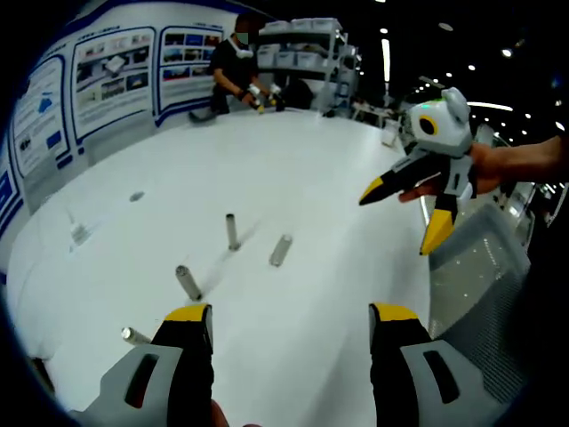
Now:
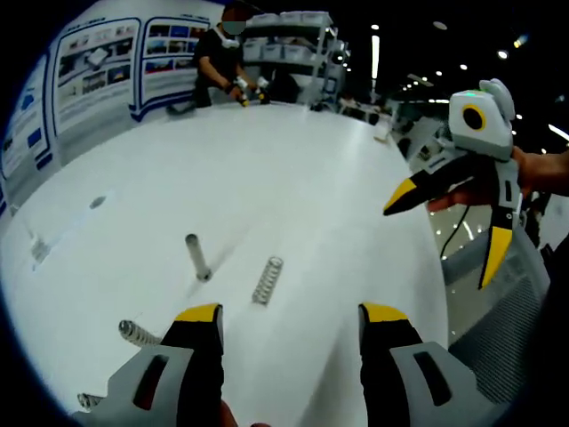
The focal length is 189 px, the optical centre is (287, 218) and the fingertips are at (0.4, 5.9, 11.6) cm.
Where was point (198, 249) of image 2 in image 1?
[233, 225]
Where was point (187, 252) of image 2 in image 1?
[224, 227]
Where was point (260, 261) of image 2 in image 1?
[275, 238]
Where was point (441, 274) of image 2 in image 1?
[427, 259]
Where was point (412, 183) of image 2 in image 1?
[381, 180]
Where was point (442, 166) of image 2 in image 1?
[406, 166]
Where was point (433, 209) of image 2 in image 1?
[403, 200]
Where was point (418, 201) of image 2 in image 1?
[386, 194]
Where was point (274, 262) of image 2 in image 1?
[285, 238]
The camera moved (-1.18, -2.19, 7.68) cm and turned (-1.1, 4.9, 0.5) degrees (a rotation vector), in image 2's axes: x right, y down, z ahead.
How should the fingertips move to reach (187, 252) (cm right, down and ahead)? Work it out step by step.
In image 1: (224, 227)
Lens distortion: too large to triangulate
Depth ≈ 19.4 cm
Right of the camera ≈ -11.6 cm
Down from the camera ≈ 3.9 cm
Offset = (right, down, depth) − fingertips = (-11.6, 3.9, 19.4) − (0.4, 5.9, 11.6) = (-12.0, -2.0, 7.8) cm
Between the fingers? no
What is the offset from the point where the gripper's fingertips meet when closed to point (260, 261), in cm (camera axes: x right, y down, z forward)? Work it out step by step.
In image 1: (275, 238)
Lens distortion: too large to triangulate
Depth ≈ 20.2 cm
Right of the camera ≈ -3.0 cm
Down from the camera ≈ 4.8 cm
Offset = (right, down, depth) − fingertips = (-3.0, 4.8, 20.2) − (0.4, 5.9, 11.6) = (-3.4, -1.1, 8.6) cm
Between the fingers? no
